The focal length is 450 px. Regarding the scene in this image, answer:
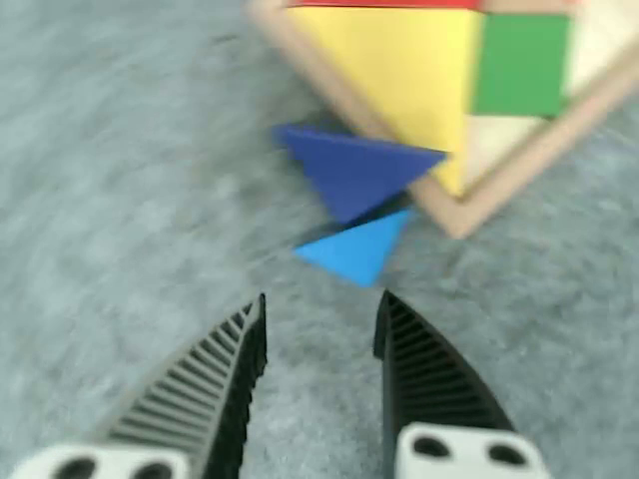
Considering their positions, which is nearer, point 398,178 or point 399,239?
point 398,178

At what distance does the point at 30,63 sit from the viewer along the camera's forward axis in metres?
0.184

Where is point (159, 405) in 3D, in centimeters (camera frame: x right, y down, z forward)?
(-2.8, 3.2, 8.5)

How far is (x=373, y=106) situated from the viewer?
0.559 ft

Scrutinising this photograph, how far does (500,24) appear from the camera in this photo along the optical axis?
0.529ft

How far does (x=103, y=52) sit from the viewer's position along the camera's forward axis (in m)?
0.181

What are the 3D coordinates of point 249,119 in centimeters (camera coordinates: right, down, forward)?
(-2.3, -4.3, 17.1)

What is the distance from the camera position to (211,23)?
172 millimetres

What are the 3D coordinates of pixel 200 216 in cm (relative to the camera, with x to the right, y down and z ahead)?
(-4.3, -0.7, 17.8)

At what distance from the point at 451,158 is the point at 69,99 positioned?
15.2 centimetres

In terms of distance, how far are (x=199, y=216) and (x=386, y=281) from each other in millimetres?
79

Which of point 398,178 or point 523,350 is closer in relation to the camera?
point 398,178

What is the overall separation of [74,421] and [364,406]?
126mm

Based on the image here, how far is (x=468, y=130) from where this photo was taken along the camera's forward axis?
0.173 meters

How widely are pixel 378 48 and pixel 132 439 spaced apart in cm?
14.7

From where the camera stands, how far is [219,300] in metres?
0.180

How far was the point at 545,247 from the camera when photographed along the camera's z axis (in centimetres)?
18.0

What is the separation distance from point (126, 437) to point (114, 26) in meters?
0.162

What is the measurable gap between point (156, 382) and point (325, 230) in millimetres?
95

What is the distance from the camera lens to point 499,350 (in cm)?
18.6
